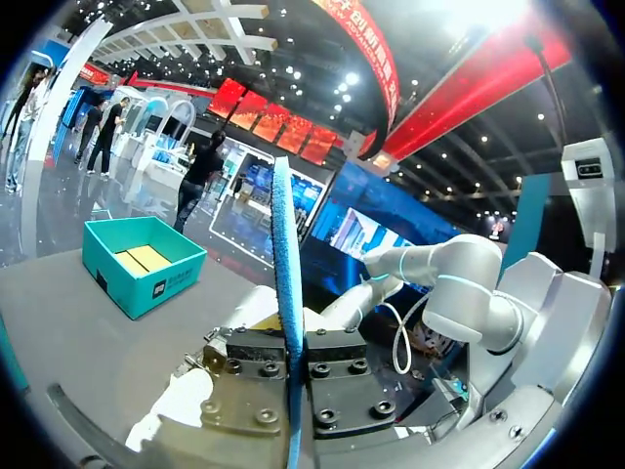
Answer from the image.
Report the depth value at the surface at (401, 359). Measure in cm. 220
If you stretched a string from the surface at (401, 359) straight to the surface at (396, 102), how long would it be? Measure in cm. 565
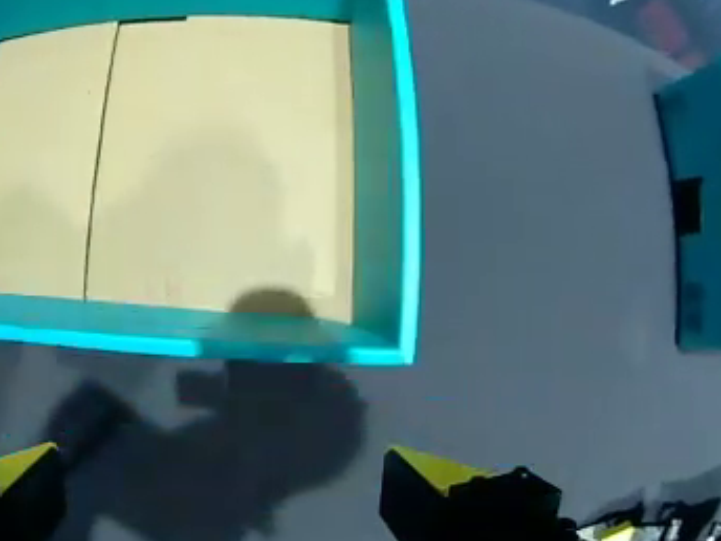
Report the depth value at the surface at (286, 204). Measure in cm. 34
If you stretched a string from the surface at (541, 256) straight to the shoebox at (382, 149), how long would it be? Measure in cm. 21
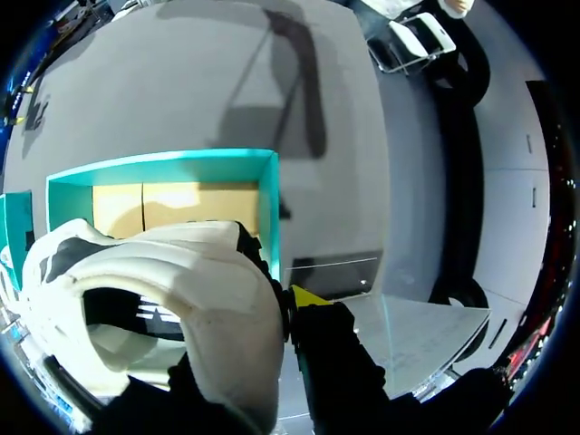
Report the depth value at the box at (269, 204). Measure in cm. 20
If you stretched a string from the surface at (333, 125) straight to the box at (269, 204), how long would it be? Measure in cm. 25
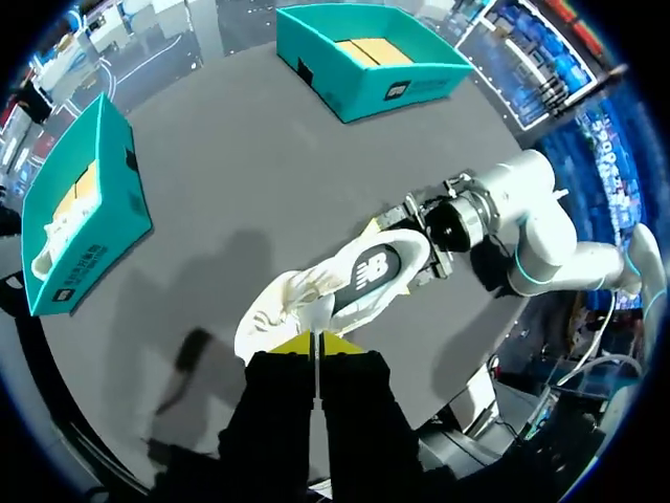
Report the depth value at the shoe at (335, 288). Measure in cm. 24
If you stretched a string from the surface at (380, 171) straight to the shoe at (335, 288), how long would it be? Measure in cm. 25
